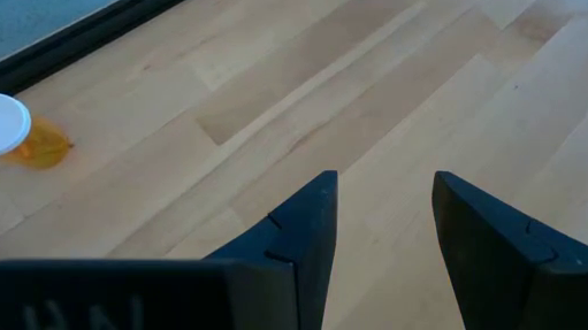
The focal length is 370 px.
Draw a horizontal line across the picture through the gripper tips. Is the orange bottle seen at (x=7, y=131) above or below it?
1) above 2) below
1
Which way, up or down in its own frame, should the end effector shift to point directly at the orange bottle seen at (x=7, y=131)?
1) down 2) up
1
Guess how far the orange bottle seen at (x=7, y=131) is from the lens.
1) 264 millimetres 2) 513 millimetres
1
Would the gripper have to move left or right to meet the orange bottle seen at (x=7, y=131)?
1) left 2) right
1
